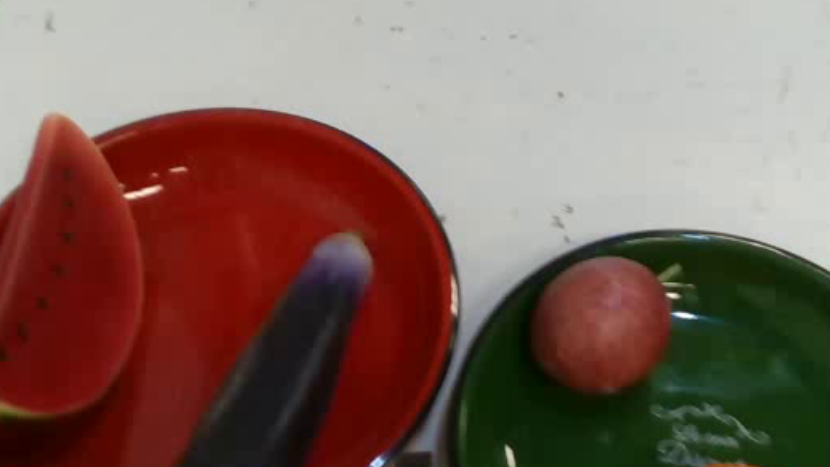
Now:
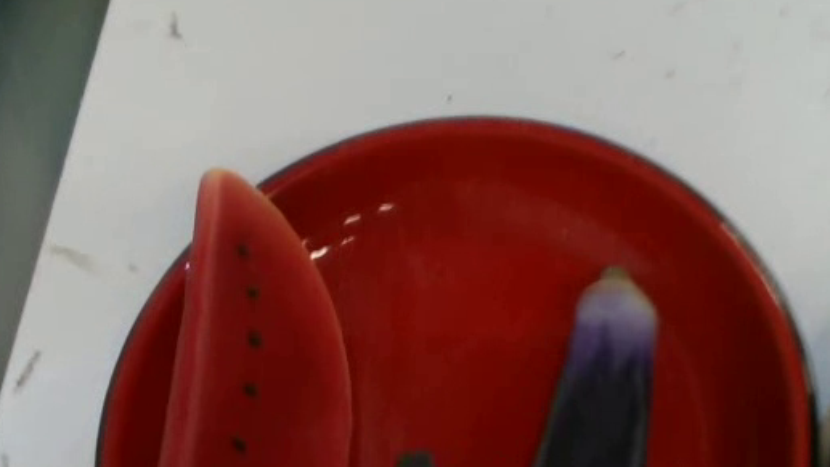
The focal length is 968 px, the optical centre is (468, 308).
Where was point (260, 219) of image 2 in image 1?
[85, 154]
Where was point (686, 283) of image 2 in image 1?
[396, 242]
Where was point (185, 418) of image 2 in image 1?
[5, 275]
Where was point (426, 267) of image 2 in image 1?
[216, 216]
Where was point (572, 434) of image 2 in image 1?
[285, 319]
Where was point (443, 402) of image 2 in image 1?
[212, 311]
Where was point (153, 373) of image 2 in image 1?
out of view
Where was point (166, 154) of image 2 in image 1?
[25, 114]
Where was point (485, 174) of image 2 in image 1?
[268, 153]
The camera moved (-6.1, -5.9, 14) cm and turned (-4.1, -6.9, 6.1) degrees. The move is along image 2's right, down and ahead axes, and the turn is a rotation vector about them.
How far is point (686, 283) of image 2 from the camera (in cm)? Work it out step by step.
Same point in image 1: (396, 242)
Lens distortion: small
With the camera's turn undone = (396, 242) rotated by (4.1, 6.9, -6.1) degrees = (502, 174)
Shift in x = 502 - 686 = -184 px
Pixels from centre = 502 - 468 = 34 px
Depth = (focal length × move right - pixels from centre × move ahead) / shift = (968 × (-6.1) - 34 × 14) / (-184) = (-5904.8 - 476) / (-184) = -6380.8 / (-184) = 34.7 cm
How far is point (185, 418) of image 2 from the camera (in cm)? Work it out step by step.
Same point in image 1: (5, 275)
Lens distortion: small
With the camera's turn undone = (5, 275) rotated by (4.1, 6.9, -6.1) degrees = (135, 250)
Shift in y = 250 - 418 = -168 px
Pixels from centre = 250 - 308 = -58 px
Depth = (focal length × move down - pixels from centre × move ahead) / shift = (968 × (-5.9) - (-58) × 14) / (-168) = (-5711.2 - (-812)) / (-168) = -4899.2 / (-168) = 29.2 cm
